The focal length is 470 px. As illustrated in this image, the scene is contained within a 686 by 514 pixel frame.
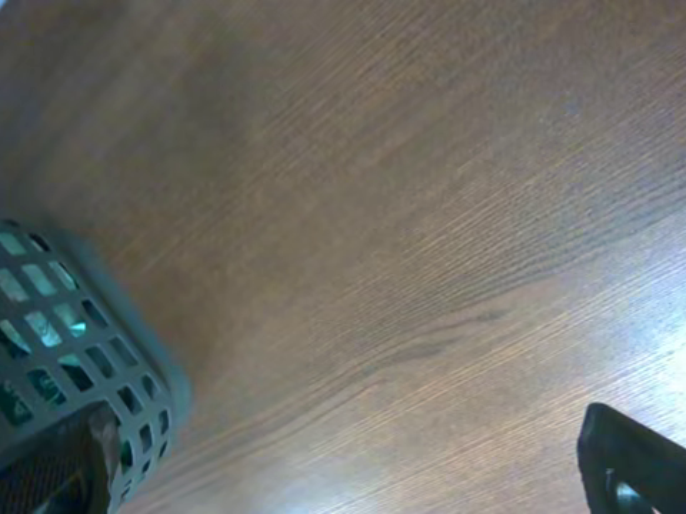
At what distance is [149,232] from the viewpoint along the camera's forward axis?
0.377 meters

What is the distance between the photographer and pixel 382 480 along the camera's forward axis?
0.358 metres

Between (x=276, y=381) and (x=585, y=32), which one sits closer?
(x=585, y=32)

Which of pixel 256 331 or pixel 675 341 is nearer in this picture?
pixel 675 341

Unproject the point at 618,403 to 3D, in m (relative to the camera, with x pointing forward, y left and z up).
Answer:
(0.304, -0.183, -0.098)

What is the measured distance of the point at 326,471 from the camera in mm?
370

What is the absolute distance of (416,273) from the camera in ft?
1.067

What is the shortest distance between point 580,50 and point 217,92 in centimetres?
24.5

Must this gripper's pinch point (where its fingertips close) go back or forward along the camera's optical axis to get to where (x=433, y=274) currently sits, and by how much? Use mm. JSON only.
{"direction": "forward", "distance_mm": 227}

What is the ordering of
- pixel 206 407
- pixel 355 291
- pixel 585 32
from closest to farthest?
pixel 585 32 < pixel 355 291 < pixel 206 407

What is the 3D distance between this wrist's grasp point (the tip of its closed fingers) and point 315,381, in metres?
0.273

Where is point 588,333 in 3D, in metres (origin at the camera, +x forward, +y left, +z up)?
(0.302, -0.161, -0.050)

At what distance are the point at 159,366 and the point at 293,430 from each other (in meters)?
0.118

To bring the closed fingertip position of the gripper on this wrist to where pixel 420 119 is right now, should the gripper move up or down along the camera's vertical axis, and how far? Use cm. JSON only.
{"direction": "up", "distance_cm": 12.6}

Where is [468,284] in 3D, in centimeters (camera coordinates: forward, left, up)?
(31.7, -8.6, -1.9)

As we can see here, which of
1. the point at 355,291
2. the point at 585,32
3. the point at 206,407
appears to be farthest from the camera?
the point at 206,407

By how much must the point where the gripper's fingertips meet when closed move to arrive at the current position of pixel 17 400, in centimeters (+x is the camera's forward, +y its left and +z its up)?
(15.9, 17.9, -4.4)

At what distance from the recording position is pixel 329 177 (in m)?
0.330

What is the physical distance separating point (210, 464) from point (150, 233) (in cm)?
20.3

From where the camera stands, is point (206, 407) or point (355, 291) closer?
point (355, 291)

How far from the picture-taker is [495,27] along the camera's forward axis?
11.31 inches

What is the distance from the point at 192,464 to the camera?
1.324 ft

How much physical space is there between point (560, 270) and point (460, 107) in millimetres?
125

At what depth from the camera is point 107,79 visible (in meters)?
0.364

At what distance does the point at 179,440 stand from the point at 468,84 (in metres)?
0.366

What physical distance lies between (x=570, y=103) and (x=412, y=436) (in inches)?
9.99

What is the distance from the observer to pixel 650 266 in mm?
286
